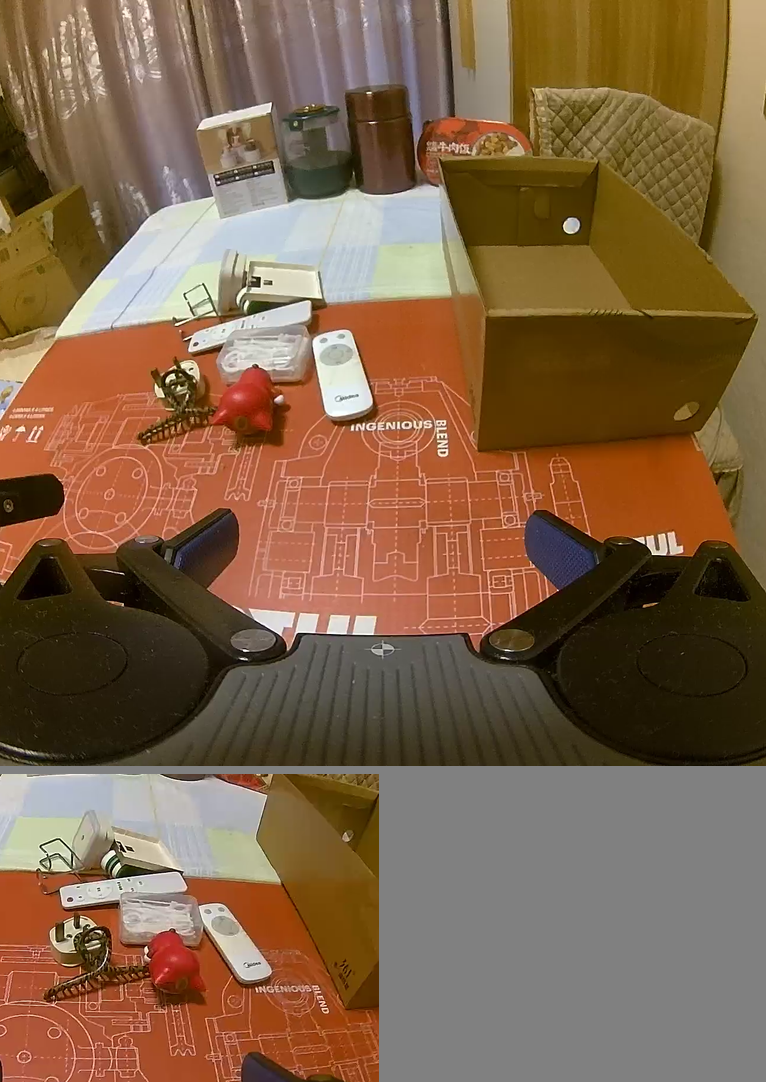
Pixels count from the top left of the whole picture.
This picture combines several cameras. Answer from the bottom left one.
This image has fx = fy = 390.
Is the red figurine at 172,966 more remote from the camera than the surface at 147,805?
no
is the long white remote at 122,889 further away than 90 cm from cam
no
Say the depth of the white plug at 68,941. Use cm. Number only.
36.5
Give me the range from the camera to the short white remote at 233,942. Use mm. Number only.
419
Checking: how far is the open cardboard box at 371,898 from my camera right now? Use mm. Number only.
359
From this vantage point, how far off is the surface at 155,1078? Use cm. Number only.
30.2
